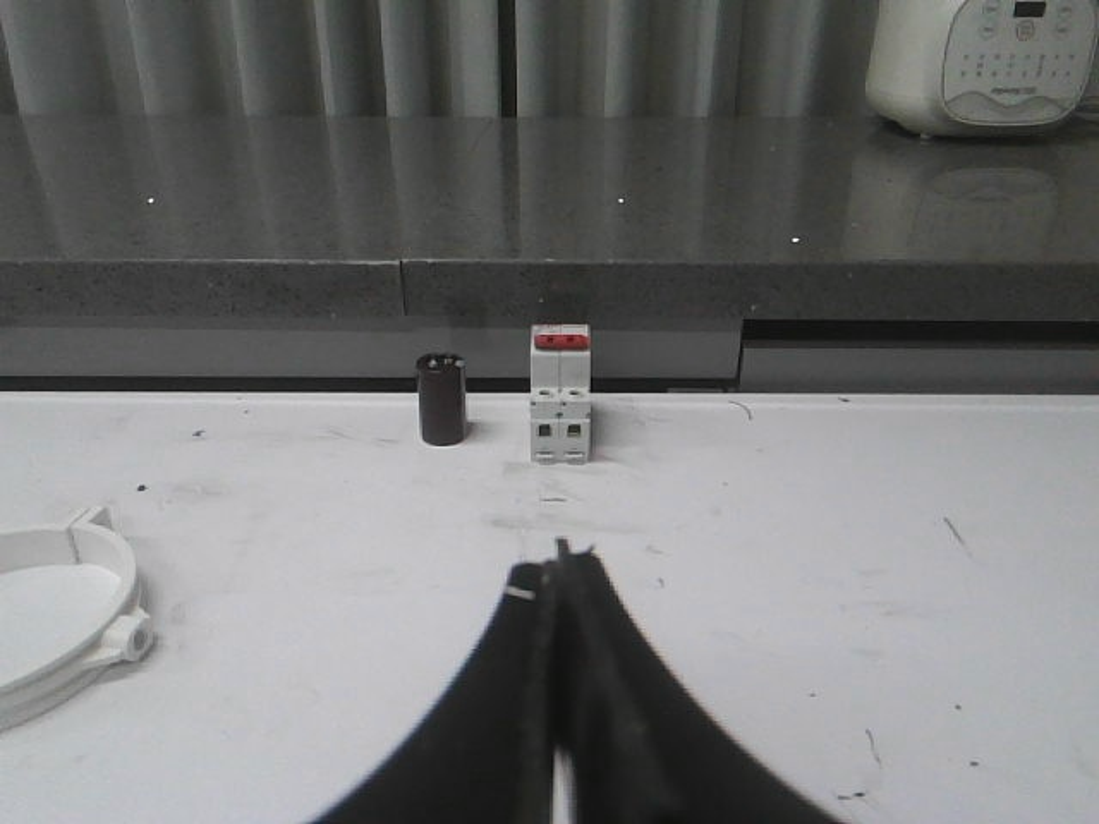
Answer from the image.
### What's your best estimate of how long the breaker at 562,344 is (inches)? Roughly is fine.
About 3 in.

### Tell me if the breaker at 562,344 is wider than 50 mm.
No.

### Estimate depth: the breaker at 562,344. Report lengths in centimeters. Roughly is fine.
About 49 cm.

